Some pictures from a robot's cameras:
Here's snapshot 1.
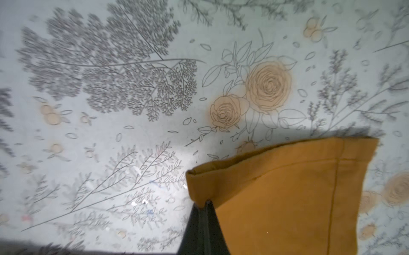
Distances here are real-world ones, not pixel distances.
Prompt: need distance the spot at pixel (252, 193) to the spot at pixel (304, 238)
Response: 8.4 cm

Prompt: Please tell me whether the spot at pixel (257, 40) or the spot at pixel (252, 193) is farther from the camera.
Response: The spot at pixel (252, 193)

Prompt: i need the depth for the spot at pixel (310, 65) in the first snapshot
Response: 11.9 cm

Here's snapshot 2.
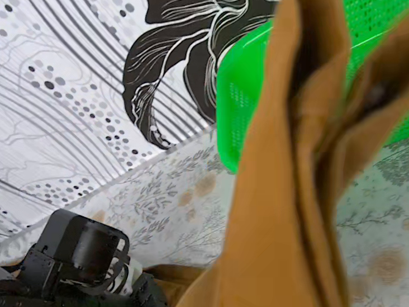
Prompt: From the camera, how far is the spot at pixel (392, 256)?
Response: 40.1 cm

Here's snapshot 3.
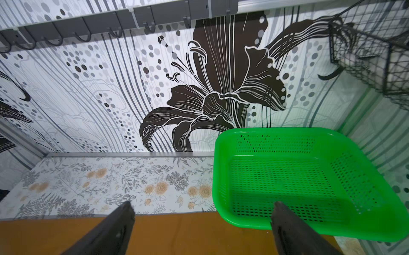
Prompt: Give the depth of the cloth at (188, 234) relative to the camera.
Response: 37.7 cm

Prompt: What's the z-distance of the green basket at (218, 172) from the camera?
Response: 38.0 cm

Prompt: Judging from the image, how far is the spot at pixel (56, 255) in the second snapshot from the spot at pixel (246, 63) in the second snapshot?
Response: 40.1 cm

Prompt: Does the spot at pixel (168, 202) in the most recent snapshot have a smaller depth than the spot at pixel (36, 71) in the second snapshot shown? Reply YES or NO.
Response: YES

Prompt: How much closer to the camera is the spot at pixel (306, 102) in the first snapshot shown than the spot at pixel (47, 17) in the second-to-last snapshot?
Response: 49.1 cm

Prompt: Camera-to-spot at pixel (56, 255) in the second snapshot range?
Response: 38.9 cm

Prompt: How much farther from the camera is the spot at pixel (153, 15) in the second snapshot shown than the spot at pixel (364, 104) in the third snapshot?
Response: 26.2 cm

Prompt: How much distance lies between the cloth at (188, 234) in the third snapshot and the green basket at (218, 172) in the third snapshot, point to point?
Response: 17.2 cm

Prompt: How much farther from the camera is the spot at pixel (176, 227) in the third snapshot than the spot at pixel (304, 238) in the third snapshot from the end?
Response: 23.6 cm

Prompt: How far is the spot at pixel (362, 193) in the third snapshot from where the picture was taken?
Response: 34.3 cm

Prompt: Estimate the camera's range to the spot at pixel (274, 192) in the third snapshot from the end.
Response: 14.0 cm

